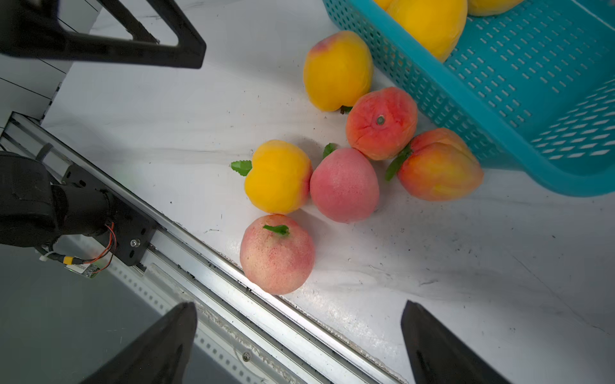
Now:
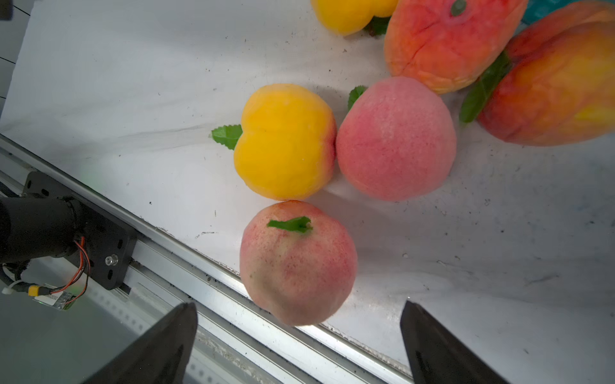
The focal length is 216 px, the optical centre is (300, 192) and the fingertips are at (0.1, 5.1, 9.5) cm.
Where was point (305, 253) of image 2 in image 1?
[282, 247]
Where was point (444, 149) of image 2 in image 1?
[367, 196]
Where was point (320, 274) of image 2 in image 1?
[290, 259]
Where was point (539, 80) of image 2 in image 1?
[416, 167]
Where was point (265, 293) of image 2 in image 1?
[255, 269]
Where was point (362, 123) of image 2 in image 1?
[323, 175]
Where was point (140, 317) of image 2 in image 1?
[151, 289]
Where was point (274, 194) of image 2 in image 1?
[267, 209]
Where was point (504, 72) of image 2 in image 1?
[407, 156]
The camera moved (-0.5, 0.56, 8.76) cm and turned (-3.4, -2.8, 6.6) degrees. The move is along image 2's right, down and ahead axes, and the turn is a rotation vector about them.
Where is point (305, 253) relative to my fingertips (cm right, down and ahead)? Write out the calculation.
Same point in image 1: (282, 247)
Lens distortion: small, but non-square pixels can throw off triangulation
Estimated depth ≈ 12.4 cm
Right of the camera ≈ 0.3 cm
Down from the camera ≈ 3.3 cm
Offset = (right, down, depth) - fingertips = (0.3, 3.3, 12.4) - (0.1, 5.1, 9.5) = (0.2, -1.8, 2.9) cm
Is that point where the fingertips would close? no
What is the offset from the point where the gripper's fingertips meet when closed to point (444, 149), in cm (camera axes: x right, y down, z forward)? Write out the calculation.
Same point in image 1: (367, 196)
Lens distortion: small
Without the rotation = (367, 196) rotated by (3.4, 2.8, -6.6) degrees = (378, 175)
Shift in x = 378 - 444 = -66 px
Pixels from centre = 378 - 300 = 78 px
Depth = (focal length × move right - pixels from centre × move ahead) / shift = (216 × (-0.5) - 78 × 8.76) / (-66) = (-108 - 683.28) / (-66) = -791.28 / (-66) = 12.0 cm
Right of the camera ≈ 8.0 cm
Down from the camera ≈ -2.2 cm
Offset = (right, down, depth) - fingertips = (8.0, -2.2, 12.0) - (0.1, 5.1, 9.5) = (7.9, -7.3, 2.5) cm
Is that point where the fingertips would close? no
